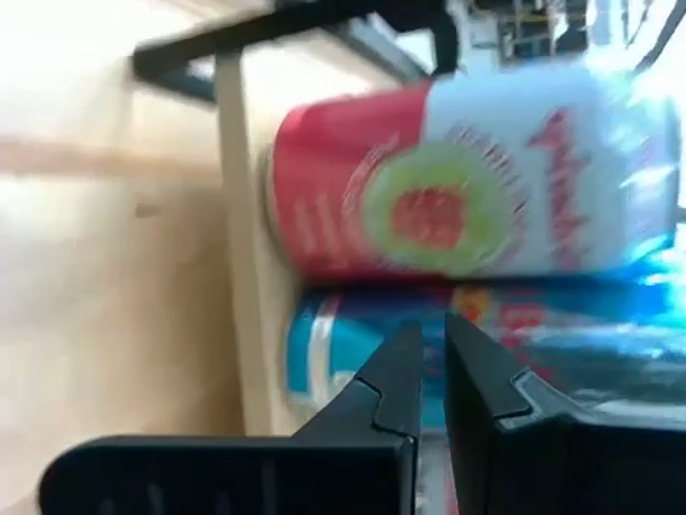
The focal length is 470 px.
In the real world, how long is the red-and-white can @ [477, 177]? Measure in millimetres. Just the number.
115
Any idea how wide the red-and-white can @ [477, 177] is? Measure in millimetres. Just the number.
59
